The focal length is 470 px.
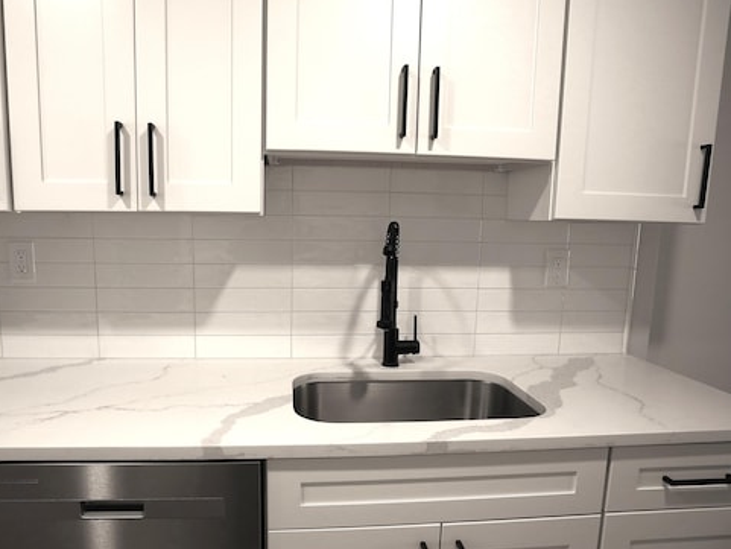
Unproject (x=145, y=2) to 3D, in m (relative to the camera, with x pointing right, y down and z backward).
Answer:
(-0.52, -0.64, -1.09)

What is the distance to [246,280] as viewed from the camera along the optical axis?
4.92 feet

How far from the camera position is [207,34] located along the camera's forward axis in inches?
44.1

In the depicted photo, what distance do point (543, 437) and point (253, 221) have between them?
40.0 inches

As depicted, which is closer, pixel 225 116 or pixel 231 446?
pixel 231 446

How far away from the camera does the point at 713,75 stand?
1353 mm

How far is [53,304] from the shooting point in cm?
142

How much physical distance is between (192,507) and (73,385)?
21.6 inches

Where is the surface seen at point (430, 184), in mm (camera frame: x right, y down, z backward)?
(209, -293, -1571)

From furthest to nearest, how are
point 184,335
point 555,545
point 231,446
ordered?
1. point 184,335
2. point 555,545
3. point 231,446

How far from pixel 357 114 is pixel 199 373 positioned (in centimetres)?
86

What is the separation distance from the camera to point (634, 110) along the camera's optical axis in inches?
52.2

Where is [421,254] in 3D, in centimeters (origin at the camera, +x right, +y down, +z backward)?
(18, -6, -159)

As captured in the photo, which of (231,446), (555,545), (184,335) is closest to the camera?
(231,446)

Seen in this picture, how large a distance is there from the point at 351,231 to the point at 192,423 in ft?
2.58

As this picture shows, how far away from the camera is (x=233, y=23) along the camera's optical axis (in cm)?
113

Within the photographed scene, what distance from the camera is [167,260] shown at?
1.45 m

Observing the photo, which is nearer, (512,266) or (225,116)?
(225,116)

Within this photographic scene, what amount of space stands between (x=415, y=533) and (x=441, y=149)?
93 cm

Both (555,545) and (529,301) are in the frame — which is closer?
(555,545)

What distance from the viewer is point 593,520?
112cm

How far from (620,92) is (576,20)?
220 millimetres

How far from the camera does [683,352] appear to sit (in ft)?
6.36
